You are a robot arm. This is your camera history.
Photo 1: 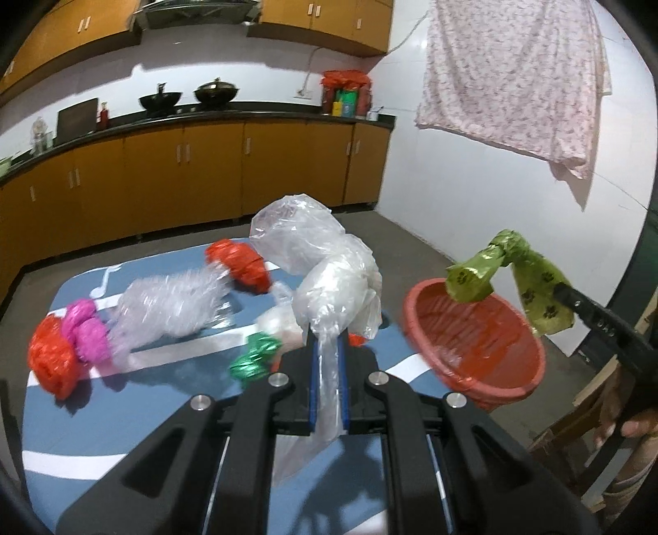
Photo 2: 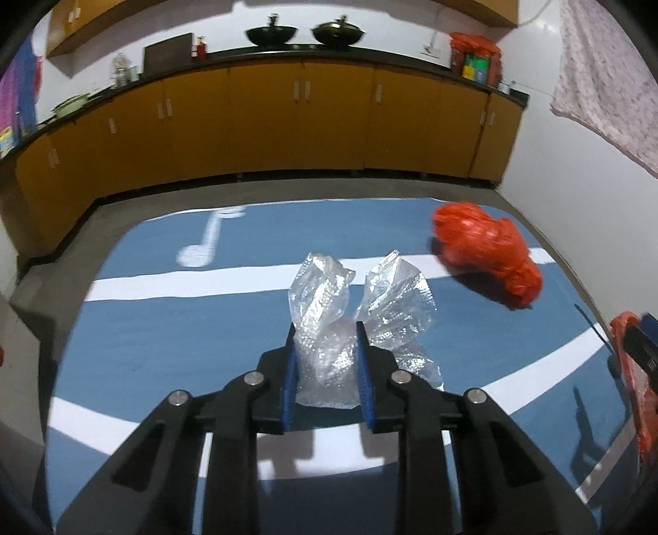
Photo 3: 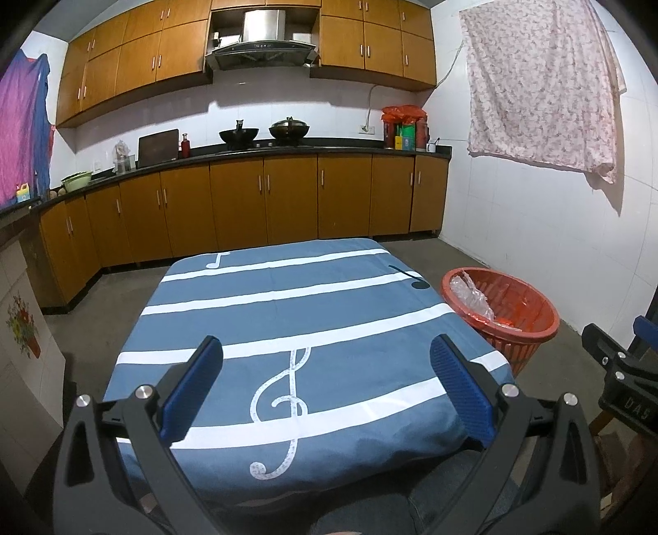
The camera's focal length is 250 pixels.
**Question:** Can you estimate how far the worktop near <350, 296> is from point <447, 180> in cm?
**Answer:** Approximately 200.4 cm.

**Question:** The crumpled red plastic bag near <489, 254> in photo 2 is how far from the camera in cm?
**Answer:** Its depth is about 17.1 cm.

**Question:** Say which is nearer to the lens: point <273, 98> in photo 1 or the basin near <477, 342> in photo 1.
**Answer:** The basin near <477, 342> in photo 1 is closer to the camera.

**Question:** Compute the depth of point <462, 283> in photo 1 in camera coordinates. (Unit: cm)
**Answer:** Estimated at 21.0 cm.

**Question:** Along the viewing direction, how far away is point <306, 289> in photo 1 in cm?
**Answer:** Roughly 12.8 cm from the viewpoint.

